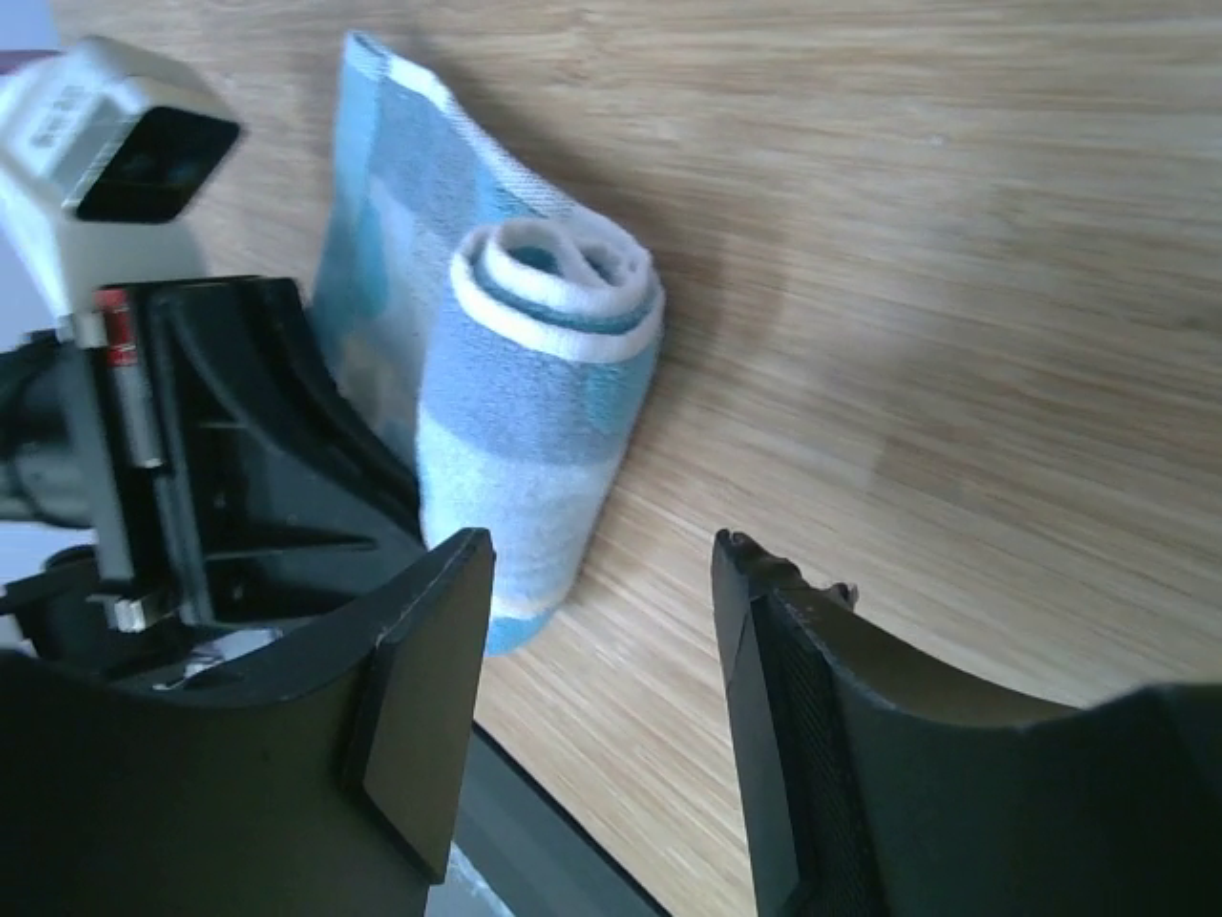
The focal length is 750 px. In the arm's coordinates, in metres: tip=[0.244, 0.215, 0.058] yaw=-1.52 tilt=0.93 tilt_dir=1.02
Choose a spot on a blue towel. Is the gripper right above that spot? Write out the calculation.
Blue towel: pixel (472, 285)
Where the gripper would land: (748, 481)
Offset right in the image ≈ -0.037 m
Offset up in the image ≈ 0.047 m
Image right, in the arm's axes = (cos(yaw), sin(yaw)) = (cos(-1.52), sin(-1.52)) = (0.051, -0.999)
Image up, in the arm's axes = (-sin(yaw), cos(yaw)) = (0.999, 0.051)
Move = offset right × image right + offset up × image up = -0.037 × (0.051, -0.999) + 0.047 × (0.999, 0.051) = (0.045, 0.039) m
New position = tip + move = (0.244, 0.215) + (0.045, 0.039) = (0.289, 0.254) m
Distance to move = √(0.045² + 0.039²) = 0.060 m
Lined up (within 0.02 m)? 0.060 ≥ 0.02, so no
